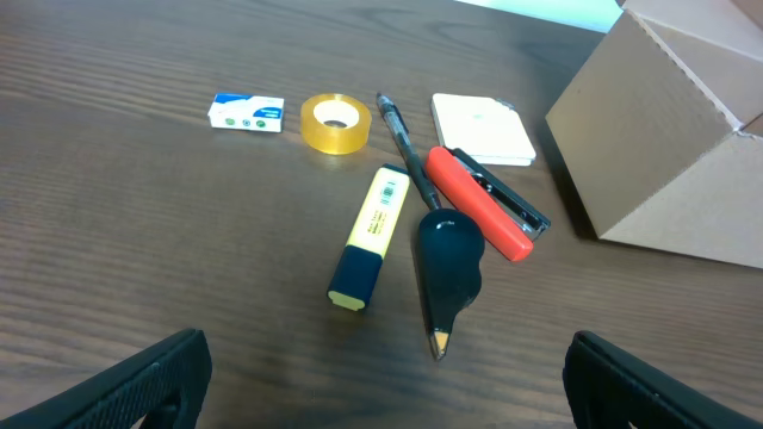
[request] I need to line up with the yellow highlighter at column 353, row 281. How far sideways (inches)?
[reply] left: 0.7 inches
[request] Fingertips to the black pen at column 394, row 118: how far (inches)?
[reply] roughly 10.3 inches
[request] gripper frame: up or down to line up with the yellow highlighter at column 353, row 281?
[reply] down
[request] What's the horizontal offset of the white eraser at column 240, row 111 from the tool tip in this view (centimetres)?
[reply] left: 10.9 centimetres
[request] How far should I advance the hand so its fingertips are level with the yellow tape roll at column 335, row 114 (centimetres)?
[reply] roughly 24.4 centimetres
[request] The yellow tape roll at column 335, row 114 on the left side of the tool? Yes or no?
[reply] yes
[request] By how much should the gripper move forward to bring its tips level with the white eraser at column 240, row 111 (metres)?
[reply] roughly 0.227 metres
